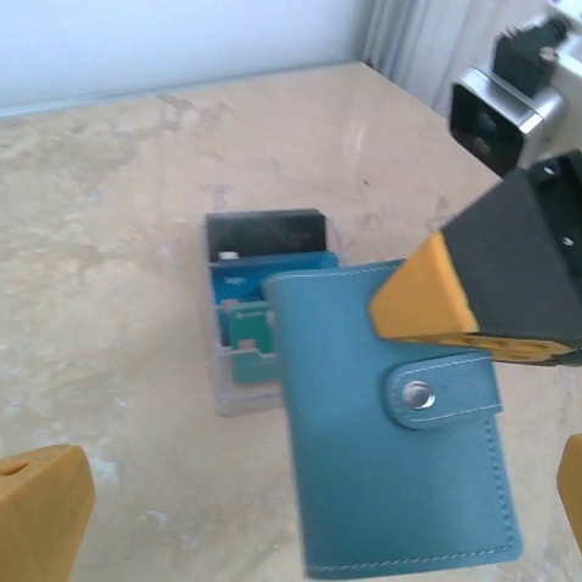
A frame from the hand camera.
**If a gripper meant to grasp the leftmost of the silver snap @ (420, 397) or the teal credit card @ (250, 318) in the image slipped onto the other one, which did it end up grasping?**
the silver snap

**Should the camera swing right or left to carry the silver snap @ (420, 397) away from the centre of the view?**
left

